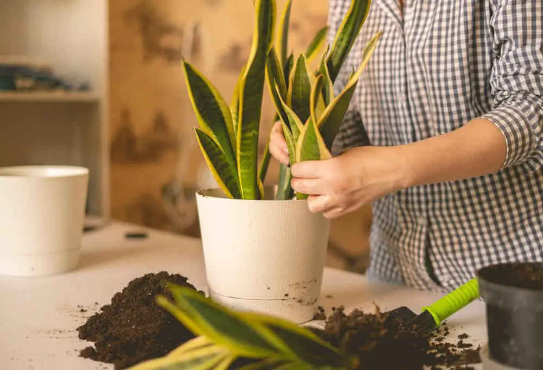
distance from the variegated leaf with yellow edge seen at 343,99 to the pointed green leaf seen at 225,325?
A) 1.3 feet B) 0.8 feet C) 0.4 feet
A
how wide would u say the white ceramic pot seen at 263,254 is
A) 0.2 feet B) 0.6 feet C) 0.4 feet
B
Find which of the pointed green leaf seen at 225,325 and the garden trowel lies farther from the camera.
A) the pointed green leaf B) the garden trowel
B
